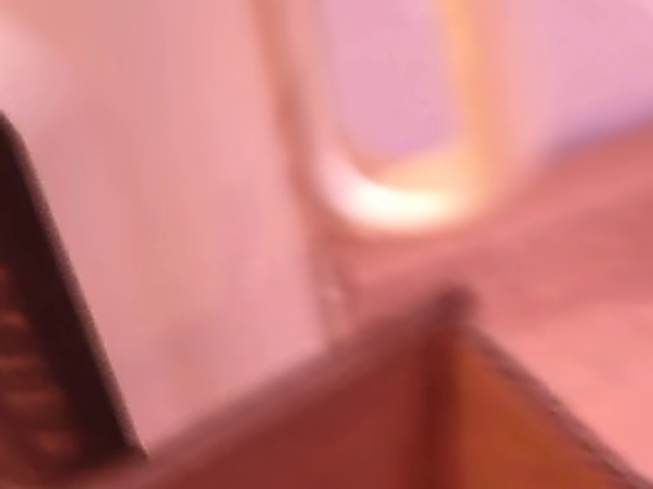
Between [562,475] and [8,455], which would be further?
[8,455]

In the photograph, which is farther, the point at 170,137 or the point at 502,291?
the point at 502,291

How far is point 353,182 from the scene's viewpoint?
0.342 metres

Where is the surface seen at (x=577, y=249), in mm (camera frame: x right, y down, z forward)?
(109, 2, 481)

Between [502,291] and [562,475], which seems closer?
[562,475]

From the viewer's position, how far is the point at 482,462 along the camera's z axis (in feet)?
0.851

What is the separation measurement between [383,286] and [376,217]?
13.8 cm

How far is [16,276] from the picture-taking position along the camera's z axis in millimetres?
286

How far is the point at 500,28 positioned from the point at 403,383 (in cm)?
9.9

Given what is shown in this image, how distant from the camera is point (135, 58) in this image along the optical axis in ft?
0.880

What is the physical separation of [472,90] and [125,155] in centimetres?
9.4

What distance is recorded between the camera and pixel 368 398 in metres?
0.242

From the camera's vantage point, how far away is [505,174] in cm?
32.1

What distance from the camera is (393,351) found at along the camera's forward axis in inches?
9.33

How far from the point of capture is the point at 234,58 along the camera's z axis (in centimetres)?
29.0

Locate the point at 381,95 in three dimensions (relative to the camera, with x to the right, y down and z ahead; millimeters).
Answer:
(23, -61, 473)

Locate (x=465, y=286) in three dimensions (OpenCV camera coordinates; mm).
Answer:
(59, 18, 473)

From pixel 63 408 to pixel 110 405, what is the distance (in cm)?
1.3

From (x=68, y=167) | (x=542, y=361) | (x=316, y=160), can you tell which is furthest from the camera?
(x=542, y=361)

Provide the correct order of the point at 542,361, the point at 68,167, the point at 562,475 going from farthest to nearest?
the point at 542,361
the point at 68,167
the point at 562,475

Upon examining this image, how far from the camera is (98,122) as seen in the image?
0.270 m

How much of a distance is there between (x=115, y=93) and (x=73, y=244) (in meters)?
0.040

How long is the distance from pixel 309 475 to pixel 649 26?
0.331m
